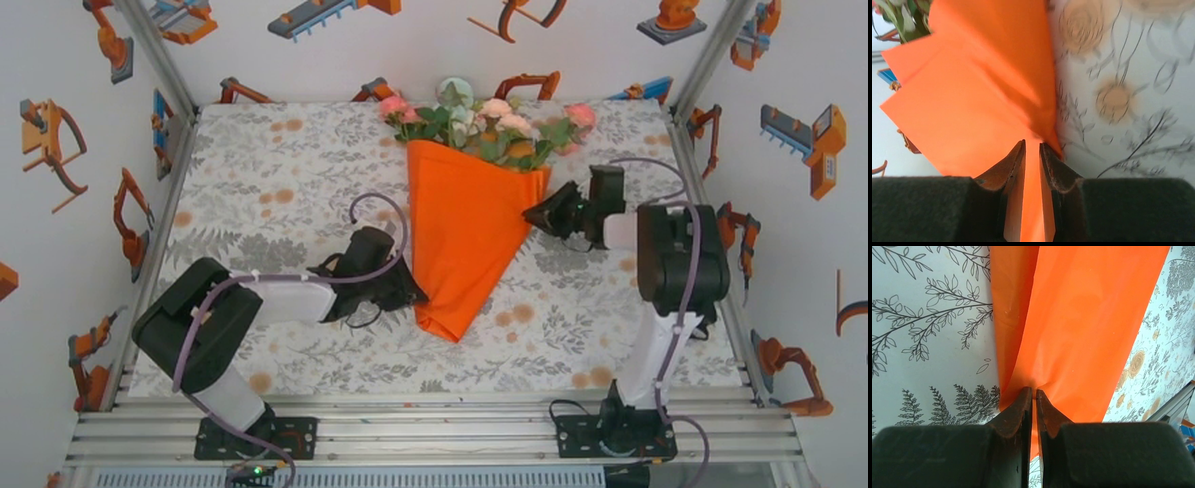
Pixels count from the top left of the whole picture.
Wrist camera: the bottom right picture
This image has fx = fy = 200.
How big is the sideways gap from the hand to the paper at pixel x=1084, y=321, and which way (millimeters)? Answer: 42 mm to the right
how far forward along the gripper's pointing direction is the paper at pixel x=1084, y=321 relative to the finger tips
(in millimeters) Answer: 53 mm
